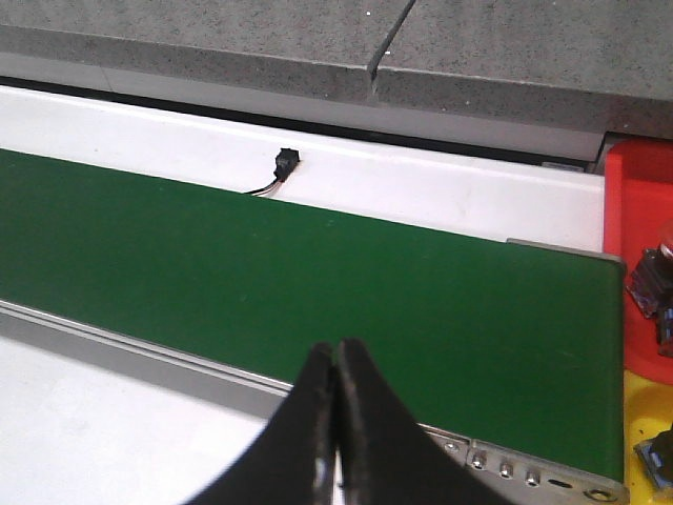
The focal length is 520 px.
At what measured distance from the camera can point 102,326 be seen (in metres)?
0.36

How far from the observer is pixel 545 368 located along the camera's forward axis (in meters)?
0.31

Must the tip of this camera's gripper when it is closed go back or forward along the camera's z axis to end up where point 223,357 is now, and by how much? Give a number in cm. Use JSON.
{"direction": "forward", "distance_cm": 21.7}

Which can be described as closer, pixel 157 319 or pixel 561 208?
pixel 157 319

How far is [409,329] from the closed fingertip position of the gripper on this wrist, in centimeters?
22.4

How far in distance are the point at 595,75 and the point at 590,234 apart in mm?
140

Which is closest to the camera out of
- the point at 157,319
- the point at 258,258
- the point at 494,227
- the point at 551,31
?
the point at 157,319

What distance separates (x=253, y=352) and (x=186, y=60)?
0.38 m

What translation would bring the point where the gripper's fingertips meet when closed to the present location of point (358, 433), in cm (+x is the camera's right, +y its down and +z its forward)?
(0.1, -0.3, -3.9)

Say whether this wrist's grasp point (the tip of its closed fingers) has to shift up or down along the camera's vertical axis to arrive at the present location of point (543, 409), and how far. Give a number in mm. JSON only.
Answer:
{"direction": "down", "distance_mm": 63}

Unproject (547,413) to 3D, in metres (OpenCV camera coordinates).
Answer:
(0.119, 0.096, 0.290)

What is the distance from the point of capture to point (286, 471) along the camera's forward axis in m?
0.07

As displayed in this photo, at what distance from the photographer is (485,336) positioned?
1.071 feet

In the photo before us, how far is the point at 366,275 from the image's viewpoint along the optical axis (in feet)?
1.20

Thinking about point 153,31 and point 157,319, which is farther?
point 153,31

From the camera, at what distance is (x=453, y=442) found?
0.947 feet

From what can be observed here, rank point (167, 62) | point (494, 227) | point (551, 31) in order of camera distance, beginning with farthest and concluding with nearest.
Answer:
point (167, 62) > point (551, 31) > point (494, 227)

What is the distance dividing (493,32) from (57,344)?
0.50 meters

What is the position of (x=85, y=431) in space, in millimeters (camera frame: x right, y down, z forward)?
(-181, 140, 383)

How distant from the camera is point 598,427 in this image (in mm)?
282

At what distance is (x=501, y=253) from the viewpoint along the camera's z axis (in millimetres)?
369

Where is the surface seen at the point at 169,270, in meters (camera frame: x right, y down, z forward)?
(-0.122, 0.023, 0.387)

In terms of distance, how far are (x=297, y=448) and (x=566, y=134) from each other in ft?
1.64

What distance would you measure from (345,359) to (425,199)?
423mm

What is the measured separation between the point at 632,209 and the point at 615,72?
0.12m

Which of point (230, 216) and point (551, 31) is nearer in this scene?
point (230, 216)

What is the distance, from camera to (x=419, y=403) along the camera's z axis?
301 millimetres
